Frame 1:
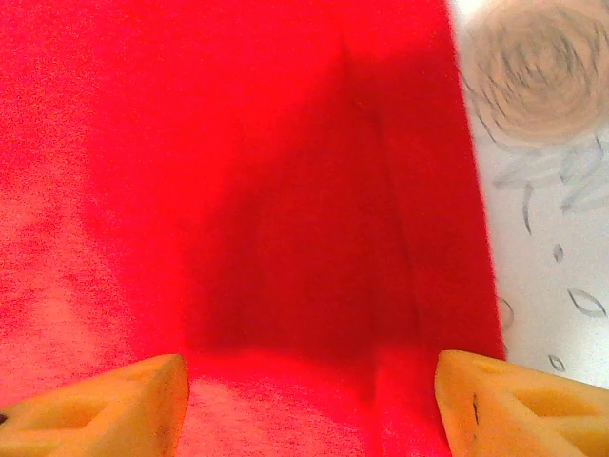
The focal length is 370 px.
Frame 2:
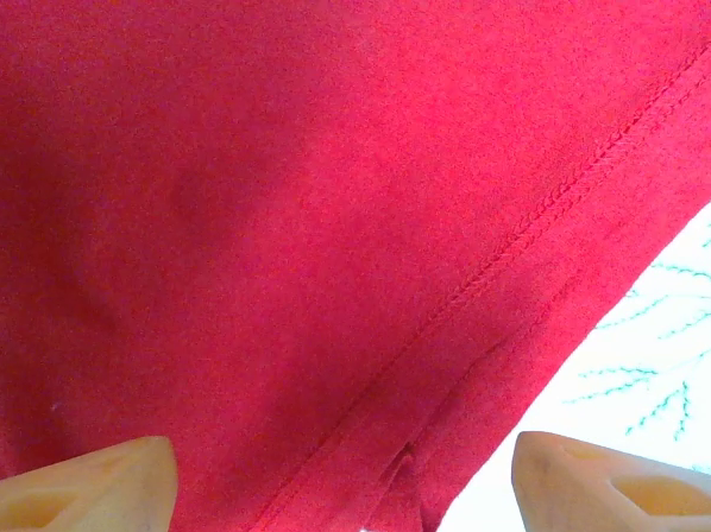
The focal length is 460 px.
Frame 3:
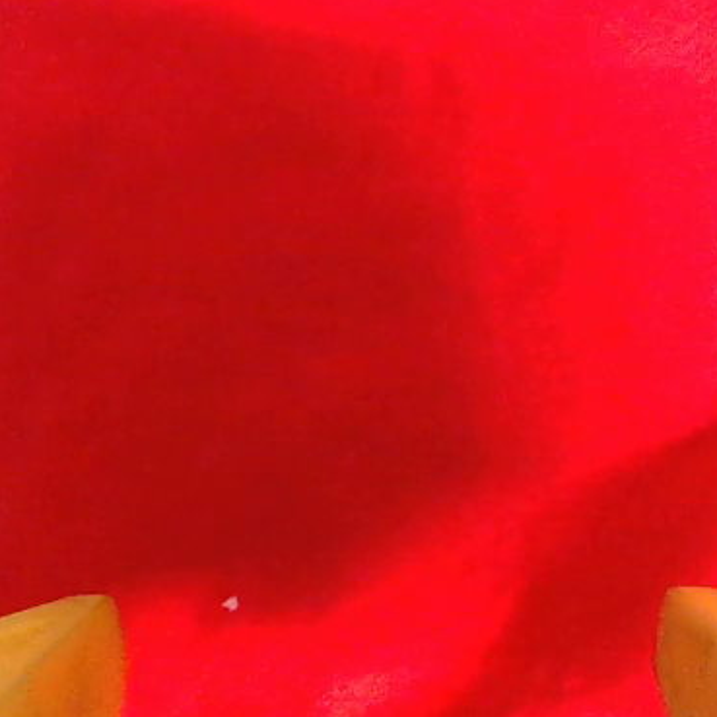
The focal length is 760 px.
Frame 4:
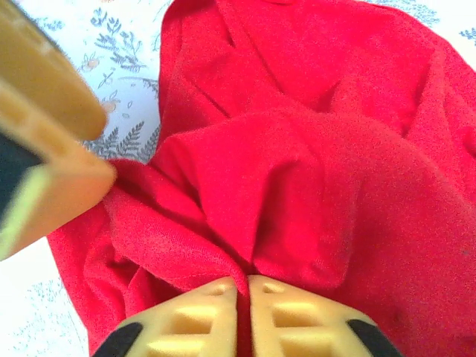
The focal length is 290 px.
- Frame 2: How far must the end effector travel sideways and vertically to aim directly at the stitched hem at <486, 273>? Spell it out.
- right: four centimetres / up: two centimetres
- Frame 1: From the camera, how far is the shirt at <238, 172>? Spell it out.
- ten centimetres
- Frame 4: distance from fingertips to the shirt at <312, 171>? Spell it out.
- four centimetres
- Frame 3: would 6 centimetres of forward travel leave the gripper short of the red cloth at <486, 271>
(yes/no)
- no
